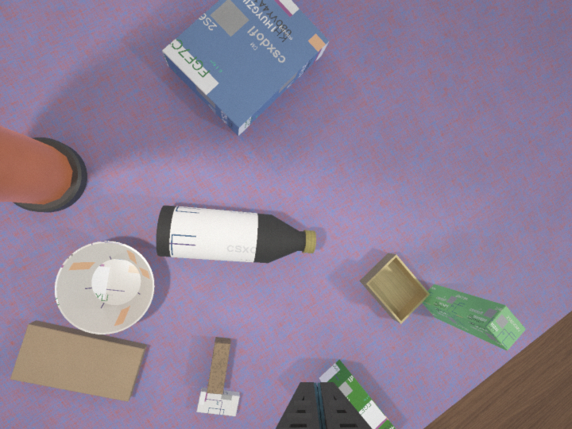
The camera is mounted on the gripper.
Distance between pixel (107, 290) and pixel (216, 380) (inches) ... 7.0 in
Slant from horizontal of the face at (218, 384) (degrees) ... 0°
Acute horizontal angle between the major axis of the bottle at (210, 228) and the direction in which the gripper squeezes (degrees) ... 5°
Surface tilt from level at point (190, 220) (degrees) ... 30°
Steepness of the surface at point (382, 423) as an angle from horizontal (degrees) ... 0°
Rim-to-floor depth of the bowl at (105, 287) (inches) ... 1.5 in
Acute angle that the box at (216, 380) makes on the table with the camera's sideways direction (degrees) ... 81°
